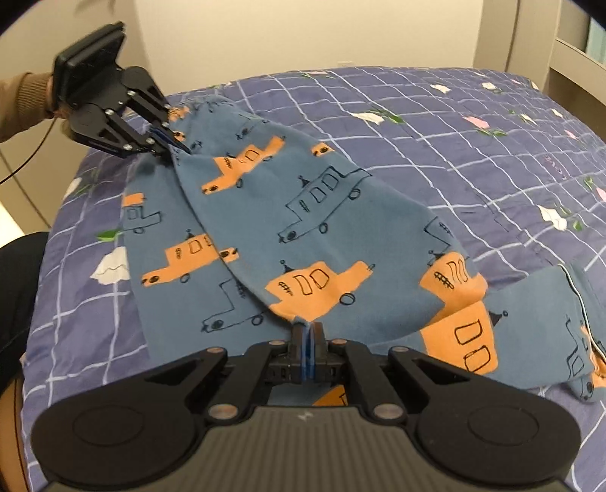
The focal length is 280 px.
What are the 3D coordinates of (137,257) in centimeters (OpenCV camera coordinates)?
(-15.1, -0.5, 22.0)

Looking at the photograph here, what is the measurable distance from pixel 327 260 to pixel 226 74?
1.249 m

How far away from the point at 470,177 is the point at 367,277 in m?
0.210

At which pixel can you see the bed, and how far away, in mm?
[473, 159], 304 mm

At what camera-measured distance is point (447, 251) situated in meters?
0.176

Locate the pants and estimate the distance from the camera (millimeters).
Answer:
(303, 226), 234 millimeters

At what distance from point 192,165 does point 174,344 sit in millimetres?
204

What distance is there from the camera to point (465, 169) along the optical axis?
29.2cm

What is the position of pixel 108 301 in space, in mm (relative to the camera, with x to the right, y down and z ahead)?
(-172, 34, 198)

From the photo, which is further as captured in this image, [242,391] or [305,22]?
[305,22]

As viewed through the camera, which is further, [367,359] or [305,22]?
[305,22]

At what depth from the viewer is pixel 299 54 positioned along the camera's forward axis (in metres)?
1.068

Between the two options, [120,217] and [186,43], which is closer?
[120,217]

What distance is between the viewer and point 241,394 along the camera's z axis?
0.207 feet

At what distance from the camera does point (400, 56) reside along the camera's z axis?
1183mm

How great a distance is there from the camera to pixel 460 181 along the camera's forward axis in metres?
0.278

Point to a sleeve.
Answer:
(22, 101)

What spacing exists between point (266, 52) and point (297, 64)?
172mm

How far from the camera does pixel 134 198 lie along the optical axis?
0.263 metres

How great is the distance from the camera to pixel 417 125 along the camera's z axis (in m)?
0.351
